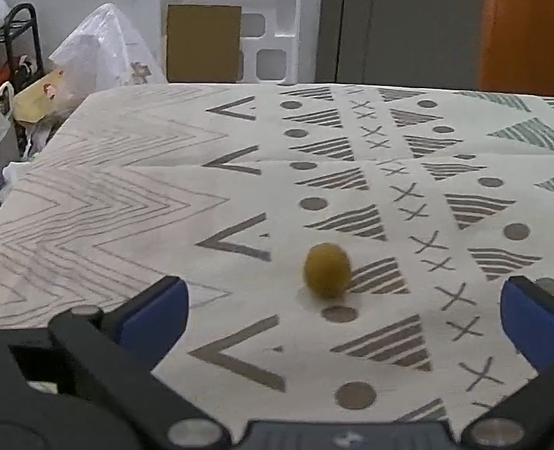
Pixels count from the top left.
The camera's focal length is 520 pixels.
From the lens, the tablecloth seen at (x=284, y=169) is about 14.3 inches away.
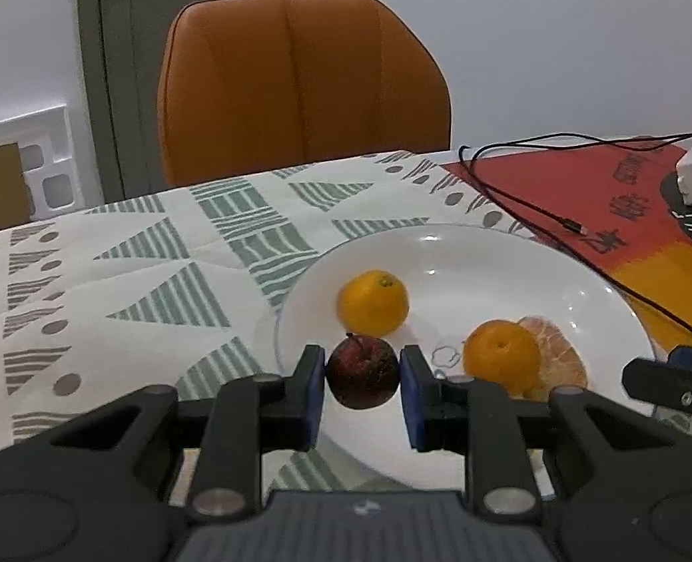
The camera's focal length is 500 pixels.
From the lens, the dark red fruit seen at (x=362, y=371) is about 5.4 inches away.
